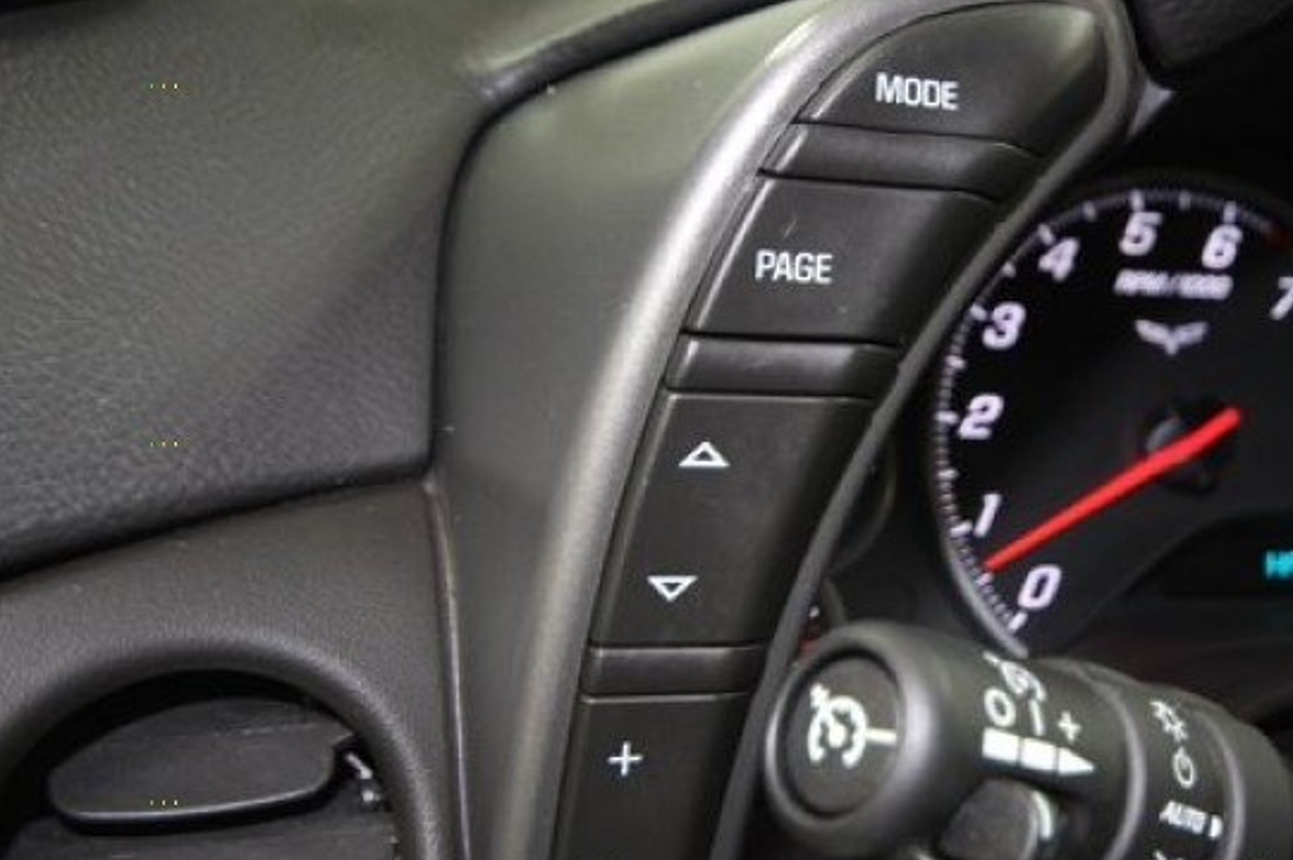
Q1. I need the actual distance from the turn signal lever near [1112, 808] to the gauge bezel near [1016, 249], not the on-screen one. In mm, please. Leave out the unit.
A1. 180

Q2. Along the viewing direction, how far away is the turn signal lever, in mm? Leave out the unit.
A2. 355

